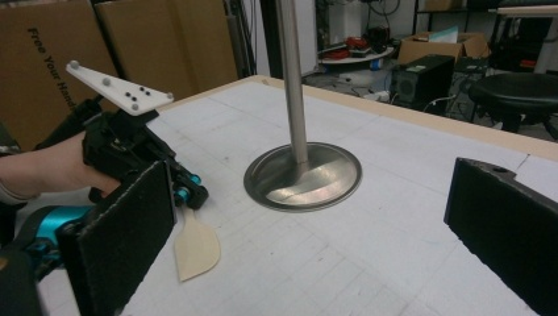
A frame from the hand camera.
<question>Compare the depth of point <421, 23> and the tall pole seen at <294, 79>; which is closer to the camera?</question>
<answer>The tall pole seen at <294, 79>.</answer>
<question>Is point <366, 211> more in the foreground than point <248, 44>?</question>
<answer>Yes.</answer>
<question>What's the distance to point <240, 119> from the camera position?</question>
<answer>54.1 centimetres.</answer>
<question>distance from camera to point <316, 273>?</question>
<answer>23.3 centimetres.</answer>
